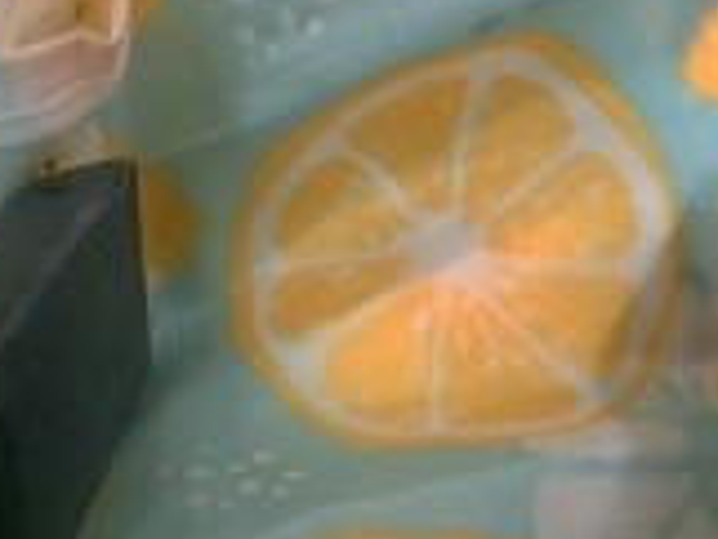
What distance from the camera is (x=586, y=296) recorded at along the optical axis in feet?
0.328

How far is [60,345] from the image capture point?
0.080m

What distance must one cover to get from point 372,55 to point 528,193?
0.022 meters

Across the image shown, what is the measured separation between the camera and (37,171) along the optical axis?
96mm

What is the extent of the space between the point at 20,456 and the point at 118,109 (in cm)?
3.9

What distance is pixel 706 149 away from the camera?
0.105m

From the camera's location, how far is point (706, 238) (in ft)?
0.340

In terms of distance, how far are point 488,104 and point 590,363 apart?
0.029 metres

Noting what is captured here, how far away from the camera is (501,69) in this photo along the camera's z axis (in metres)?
0.102

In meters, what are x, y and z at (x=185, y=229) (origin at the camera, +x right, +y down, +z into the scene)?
(-0.018, -0.004, 0.101)

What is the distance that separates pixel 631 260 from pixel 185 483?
0.051m

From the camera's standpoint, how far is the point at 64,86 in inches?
3.60

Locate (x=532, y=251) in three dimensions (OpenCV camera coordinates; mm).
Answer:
(18, -2, 101)

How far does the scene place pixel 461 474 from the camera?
0.091 m

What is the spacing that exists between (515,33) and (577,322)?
0.103ft

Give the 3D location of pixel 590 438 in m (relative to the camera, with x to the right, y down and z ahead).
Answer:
(0.023, 0.017, 0.094)

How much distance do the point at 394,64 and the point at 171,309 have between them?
3.4cm

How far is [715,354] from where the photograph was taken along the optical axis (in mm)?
104
